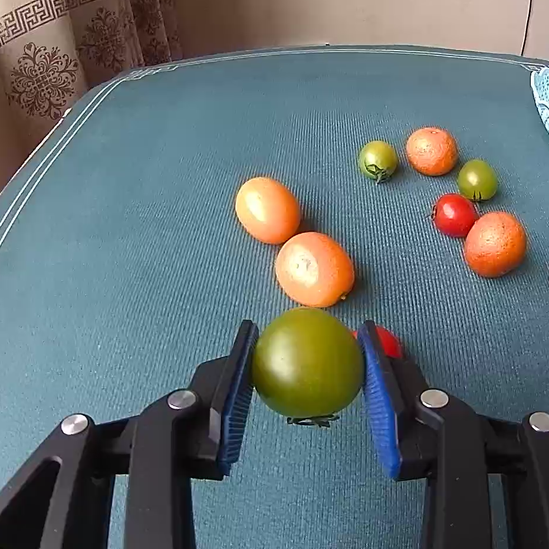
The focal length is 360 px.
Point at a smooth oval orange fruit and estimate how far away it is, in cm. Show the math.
Location: (314, 268)
Opposite edges: (290, 239), (337, 301)
Size in pixels = √((337 - 290)² + (301 - 239)²) = 78 px
Real size ≈ 4.0 cm
Depth = focal length · real size / size in pixels = 360 · 4.0 / 78 = 18.5 cm
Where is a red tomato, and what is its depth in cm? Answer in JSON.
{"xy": [454, 214], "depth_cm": 21.4}
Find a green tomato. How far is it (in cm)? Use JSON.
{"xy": [307, 358], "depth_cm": 9.8}
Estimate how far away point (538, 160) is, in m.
0.286
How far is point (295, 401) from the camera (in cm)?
9.6
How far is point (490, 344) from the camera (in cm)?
17.4
